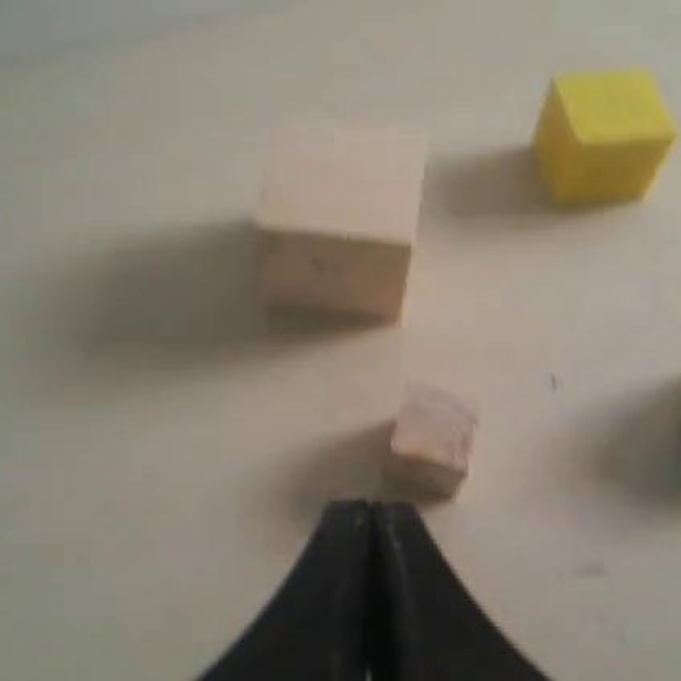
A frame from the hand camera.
Tell me how wide the medium cube at 434,426 is. -> 0.037 metres
Which one is closer up, the medium cube at 434,426 or the yellow cube at 606,129? -> the medium cube
Planning a pinch grasp on the yellow cube at 606,129: how wide is it? -> 0.088 metres
Estimate the real-world distance between the yellow cube at 606,129 and the medium cube at 434,426. -> 0.212 metres
